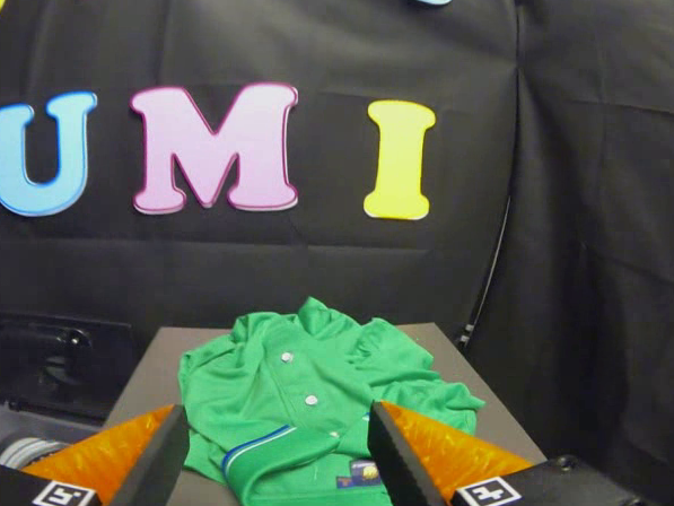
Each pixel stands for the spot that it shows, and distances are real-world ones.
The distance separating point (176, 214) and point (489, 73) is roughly 878 millimeters.
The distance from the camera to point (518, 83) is 825 millimeters.
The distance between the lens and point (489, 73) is 811 millimeters.
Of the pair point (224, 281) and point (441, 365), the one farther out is point (224, 281).
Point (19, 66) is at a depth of 525 millimeters.
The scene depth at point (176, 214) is 728 millimeters.
